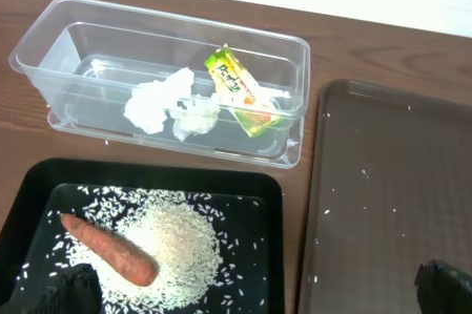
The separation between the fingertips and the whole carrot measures 27.6 cm.
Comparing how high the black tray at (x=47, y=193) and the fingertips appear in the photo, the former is higher.
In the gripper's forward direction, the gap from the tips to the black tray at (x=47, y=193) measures 25.3 cm.
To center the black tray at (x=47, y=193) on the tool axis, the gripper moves 23.4 cm left and 13.0 cm down.
